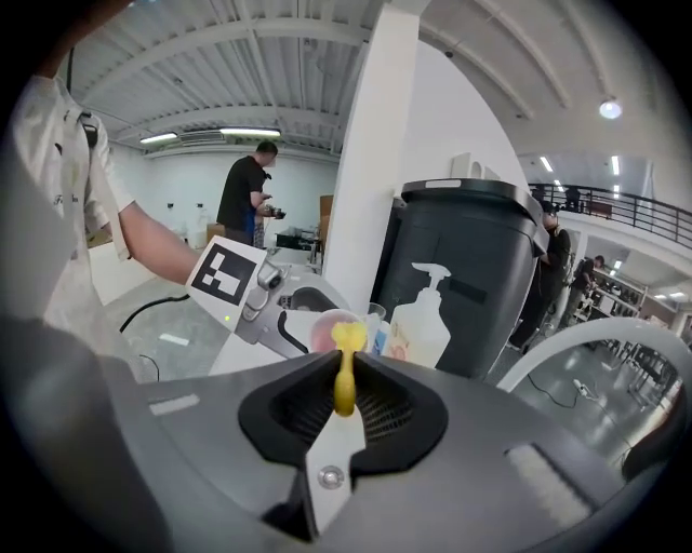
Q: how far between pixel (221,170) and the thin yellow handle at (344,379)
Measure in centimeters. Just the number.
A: 430.2
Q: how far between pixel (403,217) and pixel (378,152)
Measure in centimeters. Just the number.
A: 30.0
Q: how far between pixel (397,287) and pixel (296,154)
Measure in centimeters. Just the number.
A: 372.2
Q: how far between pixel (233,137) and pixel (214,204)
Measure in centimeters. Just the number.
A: 152.8
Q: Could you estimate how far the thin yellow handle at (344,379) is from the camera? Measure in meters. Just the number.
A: 0.093
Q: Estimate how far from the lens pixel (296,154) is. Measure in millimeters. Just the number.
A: 2998
